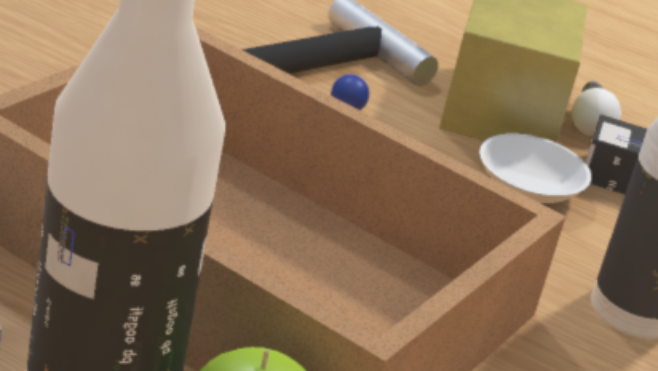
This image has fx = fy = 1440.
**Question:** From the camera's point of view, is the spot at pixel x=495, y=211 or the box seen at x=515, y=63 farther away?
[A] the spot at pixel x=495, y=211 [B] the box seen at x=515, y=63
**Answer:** [B]

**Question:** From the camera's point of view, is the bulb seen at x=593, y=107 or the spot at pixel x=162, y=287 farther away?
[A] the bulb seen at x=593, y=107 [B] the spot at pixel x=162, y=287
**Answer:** [A]

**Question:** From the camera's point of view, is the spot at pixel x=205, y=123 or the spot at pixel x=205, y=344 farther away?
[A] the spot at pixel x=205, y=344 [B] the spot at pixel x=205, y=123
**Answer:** [A]

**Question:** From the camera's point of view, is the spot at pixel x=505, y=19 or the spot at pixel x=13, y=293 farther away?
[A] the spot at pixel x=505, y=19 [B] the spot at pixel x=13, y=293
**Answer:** [A]

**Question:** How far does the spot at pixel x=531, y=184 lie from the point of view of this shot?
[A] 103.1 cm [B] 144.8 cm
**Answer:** [A]

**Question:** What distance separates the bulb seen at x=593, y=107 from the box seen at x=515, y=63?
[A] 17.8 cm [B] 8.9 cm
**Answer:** [B]

